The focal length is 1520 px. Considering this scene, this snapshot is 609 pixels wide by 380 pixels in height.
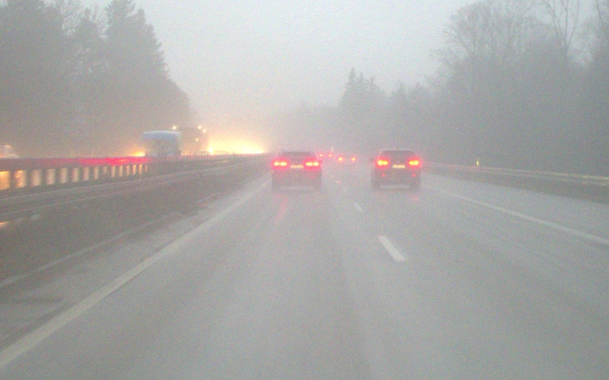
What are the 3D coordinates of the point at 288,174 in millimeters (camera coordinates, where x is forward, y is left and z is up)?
(55623, 572, 559)

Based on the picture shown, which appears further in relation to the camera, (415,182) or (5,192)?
(415,182)

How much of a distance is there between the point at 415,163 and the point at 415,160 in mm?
152

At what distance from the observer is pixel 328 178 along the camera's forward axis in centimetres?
5558

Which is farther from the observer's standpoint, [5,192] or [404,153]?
[404,153]

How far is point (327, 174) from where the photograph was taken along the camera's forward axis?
182ft

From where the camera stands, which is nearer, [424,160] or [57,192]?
[57,192]

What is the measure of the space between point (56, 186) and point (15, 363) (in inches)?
580

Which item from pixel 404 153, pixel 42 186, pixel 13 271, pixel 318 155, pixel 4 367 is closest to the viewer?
pixel 4 367

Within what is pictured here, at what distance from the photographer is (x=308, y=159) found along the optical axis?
55.5m

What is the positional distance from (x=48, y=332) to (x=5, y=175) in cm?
927

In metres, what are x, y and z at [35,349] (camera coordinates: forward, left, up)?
(11.65, 2.05, -1.21)

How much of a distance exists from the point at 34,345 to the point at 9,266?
5.44m

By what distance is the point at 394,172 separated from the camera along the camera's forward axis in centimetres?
5938

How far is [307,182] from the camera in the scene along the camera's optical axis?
182 feet

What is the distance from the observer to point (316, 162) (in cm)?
5567

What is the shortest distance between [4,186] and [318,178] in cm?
3472

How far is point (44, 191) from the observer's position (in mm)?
24061

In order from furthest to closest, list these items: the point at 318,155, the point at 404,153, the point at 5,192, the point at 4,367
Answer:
1. the point at 404,153
2. the point at 318,155
3. the point at 5,192
4. the point at 4,367

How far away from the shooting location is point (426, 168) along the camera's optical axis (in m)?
59.5

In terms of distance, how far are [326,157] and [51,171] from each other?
30.9 meters

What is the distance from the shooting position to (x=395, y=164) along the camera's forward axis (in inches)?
2344

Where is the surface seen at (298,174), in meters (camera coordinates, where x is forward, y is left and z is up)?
(55.64, 0.21, 0.56)
